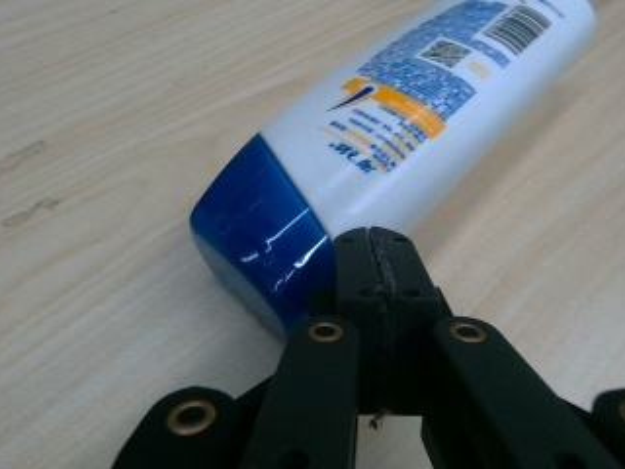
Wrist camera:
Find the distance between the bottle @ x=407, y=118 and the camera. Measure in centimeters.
11.9 cm
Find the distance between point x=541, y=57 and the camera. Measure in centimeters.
13.9 cm
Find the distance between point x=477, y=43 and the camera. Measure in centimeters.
13.3 cm
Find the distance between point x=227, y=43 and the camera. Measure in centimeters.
18.8 cm
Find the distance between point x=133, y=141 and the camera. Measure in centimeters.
16.0 cm
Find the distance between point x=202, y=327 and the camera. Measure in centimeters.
12.8 cm
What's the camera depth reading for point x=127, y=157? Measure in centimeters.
15.7 cm
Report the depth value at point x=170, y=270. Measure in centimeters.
13.6 cm
